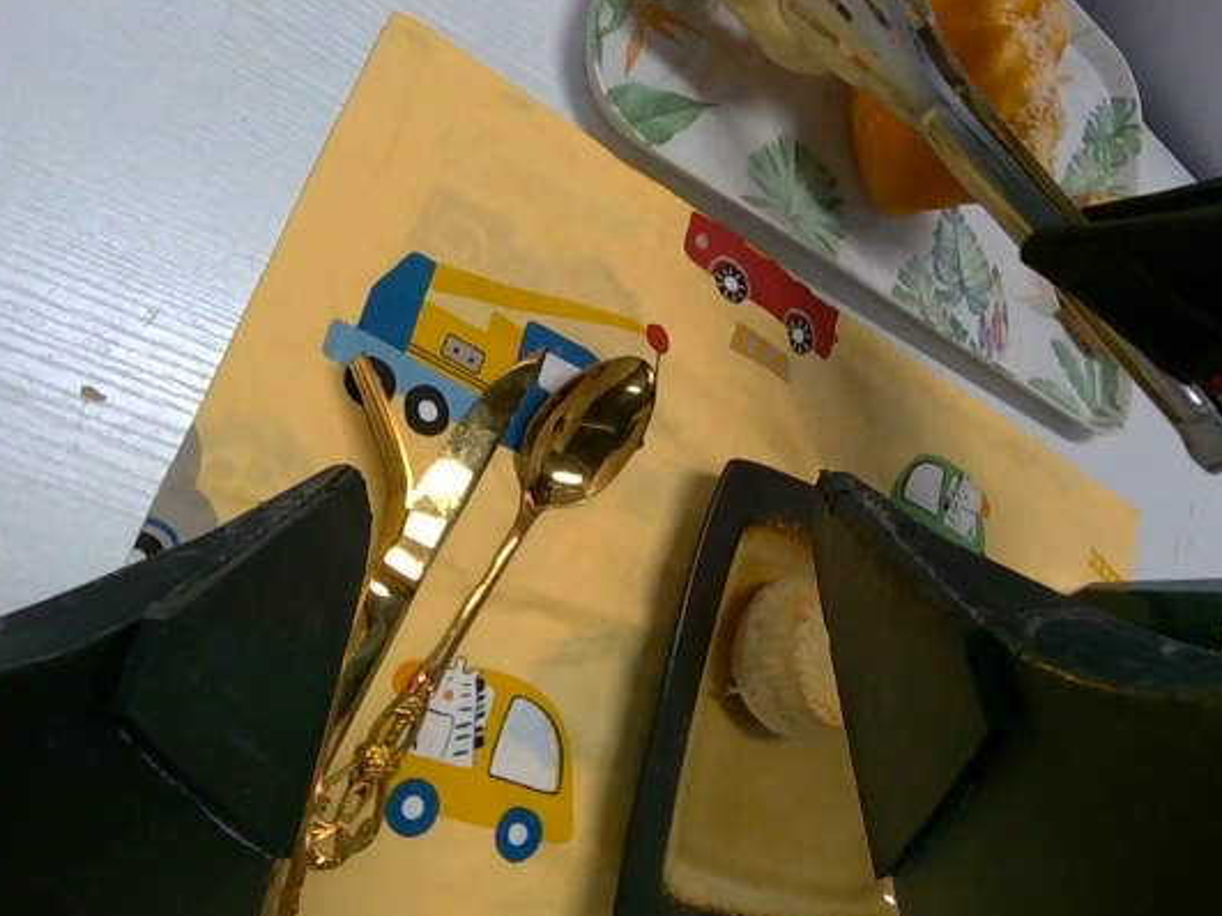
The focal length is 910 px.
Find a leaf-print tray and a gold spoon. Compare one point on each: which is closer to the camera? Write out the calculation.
Leaf-print tray: at (686, 86), depth ~ 42.4 cm
Gold spoon: at (583, 436), depth ~ 33.8 cm
Depths: 33.8 < 42.4
Closer: gold spoon
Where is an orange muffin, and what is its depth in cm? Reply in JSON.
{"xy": [1002, 12], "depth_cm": 41.4}
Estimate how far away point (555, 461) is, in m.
0.337
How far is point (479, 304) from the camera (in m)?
0.346
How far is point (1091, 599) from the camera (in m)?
0.497
